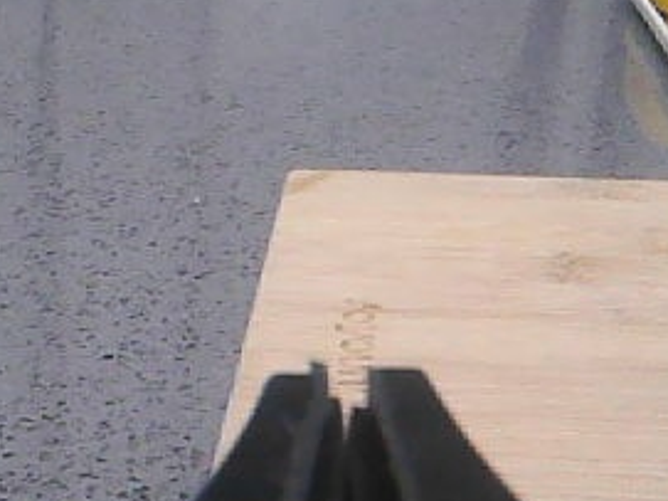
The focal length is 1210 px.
Query: Taking the spot at pixel [499, 368] as the closer one, how much farther is the spot at pixel [45, 132]? (in millimetres) A rough figure will do.
Result: Approx. 183 millimetres
Query: Taking the spot at pixel [580, 294] as the closer one, how much farther is the spot at pixel [642, 60]? (in millimetres) A rough figure will do.
Result: Approx. 238 millimetres
Query: Taking the spot at pixel [622, 475] as the closer one, how much farther is the spot at pixel [205, 366]? (in millimetres) A rough figure will do.
Result: Approx. 61 millimetres
Query: Distance of the spot at pixel [454, 354] from the lens? (in millimetres) A rough figure will do.
Result: Approx. 284 millimetres
Query: If I drew a straight line from the spot at pixel [454, 354] to the spot at pixel [205, 366], how long would it be? (in millimetres) A rough figure will do.
Result: Approx. 64 millimetres
Query: Quick check: how far is the spot at pixel [642, 60] from the spot at pixel [580, 294]? (in millimetres) A rough figure will do.
Result: Approx. 269 millimetres
